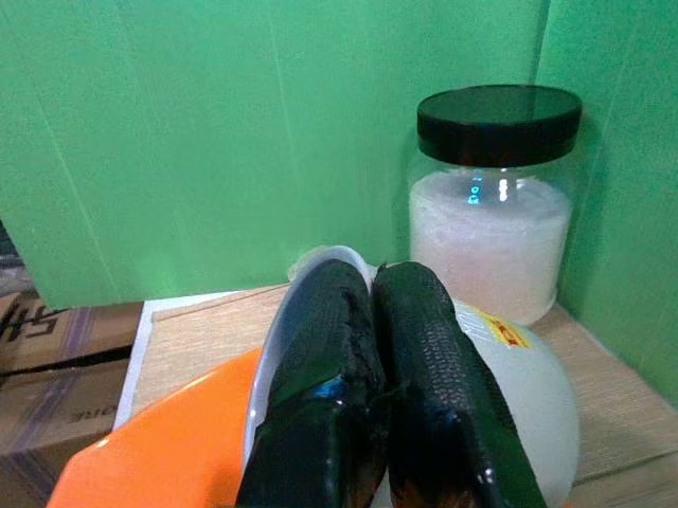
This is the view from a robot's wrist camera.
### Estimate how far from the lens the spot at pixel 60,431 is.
53.9 cm

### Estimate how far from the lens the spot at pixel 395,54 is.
30.5 cm

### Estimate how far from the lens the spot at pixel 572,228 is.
29.4 cm

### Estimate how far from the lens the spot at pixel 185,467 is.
20.3 cm

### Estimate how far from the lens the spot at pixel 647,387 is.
25.9 cm

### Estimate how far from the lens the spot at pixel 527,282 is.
27.4 cm

